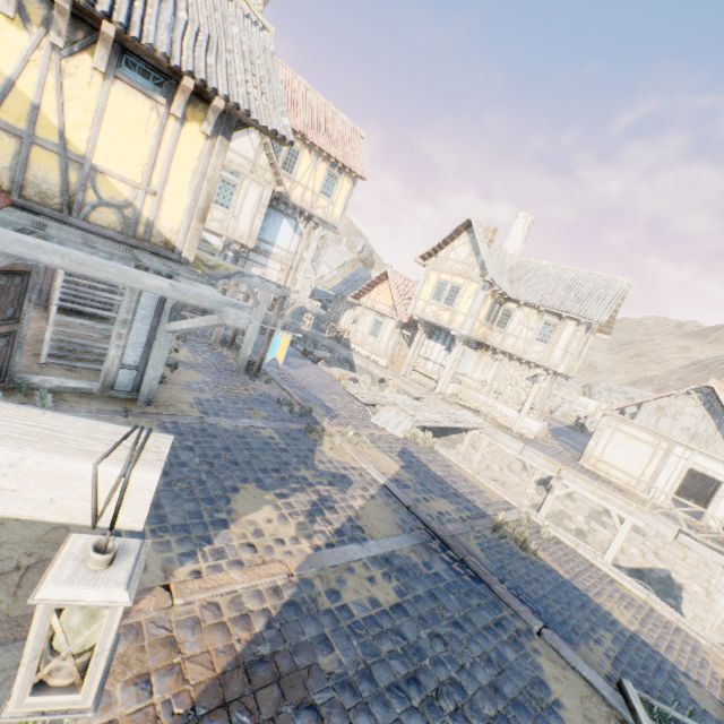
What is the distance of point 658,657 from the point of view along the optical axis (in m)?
6.02

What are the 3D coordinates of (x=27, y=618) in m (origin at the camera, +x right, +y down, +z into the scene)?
(-2.89, 2.21, 3.13)

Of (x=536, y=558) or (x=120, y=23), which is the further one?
(x=536, y=558)

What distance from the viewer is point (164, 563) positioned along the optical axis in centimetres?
414

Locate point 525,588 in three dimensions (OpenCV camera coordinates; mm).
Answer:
(2907, 4033, 6438)

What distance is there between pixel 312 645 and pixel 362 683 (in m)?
0.62

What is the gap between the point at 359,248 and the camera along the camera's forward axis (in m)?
56.2

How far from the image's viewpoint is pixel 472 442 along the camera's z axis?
18.9 metres

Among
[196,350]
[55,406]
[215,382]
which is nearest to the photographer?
[55,406]

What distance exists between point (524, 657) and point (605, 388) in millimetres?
39574

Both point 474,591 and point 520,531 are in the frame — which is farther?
point 520,531

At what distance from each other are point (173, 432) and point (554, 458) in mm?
17309

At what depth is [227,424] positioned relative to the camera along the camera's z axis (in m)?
7.98

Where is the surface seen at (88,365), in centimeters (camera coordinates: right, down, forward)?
(-601, 9, 797)

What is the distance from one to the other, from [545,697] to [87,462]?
19.4 ft

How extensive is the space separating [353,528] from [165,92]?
7.97 metres

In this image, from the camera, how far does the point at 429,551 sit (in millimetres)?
6348

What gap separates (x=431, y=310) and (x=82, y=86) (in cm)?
1785

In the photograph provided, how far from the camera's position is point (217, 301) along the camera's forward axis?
477 cm

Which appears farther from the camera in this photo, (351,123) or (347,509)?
(351,123)

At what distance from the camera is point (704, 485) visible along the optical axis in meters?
20.1

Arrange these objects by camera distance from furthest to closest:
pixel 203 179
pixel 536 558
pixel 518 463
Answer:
pixel 518 463, pixel 536 558, pixel 203 179

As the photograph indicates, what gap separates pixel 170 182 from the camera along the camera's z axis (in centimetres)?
653
